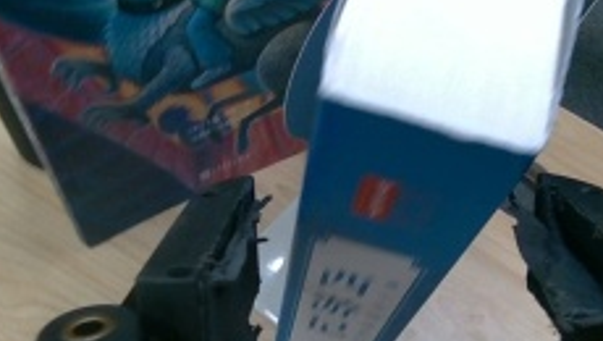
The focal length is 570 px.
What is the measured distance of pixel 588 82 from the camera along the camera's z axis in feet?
4.391

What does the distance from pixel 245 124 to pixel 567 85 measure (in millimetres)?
1223

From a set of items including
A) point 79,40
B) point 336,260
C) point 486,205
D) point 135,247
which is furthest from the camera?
point 135,247

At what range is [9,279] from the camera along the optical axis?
0.302 m

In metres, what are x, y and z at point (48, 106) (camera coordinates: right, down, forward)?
(-0.101, -0.026, 0.236)

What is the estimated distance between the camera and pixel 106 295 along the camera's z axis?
30.1cm

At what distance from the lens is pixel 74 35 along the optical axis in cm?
22.2

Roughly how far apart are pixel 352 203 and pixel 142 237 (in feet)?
0.833

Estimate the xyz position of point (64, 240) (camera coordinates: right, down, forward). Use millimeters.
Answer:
(-127, 37, 316)

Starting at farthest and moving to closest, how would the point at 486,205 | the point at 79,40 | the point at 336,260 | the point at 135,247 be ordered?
the point at 135,247 → the point at 79,40 → the point at 336,260 → the point at 486,205

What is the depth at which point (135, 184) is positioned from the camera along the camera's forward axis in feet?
0.989

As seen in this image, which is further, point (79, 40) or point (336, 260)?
point (79, 40)

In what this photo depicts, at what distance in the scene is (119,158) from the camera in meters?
0.282

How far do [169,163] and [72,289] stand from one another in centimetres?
8.1

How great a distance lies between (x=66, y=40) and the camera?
0.222m

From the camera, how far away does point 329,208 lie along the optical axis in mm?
90

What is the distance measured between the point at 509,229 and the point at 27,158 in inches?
11.28

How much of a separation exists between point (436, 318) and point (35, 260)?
0.216 metres

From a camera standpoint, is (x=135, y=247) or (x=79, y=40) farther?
(x=135, y=247)

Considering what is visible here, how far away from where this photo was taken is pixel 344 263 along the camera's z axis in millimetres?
103

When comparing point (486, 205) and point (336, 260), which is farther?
point (336, 260)

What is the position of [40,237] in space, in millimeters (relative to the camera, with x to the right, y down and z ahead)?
(-139, 36, 316)

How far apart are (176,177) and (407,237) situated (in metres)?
0.242
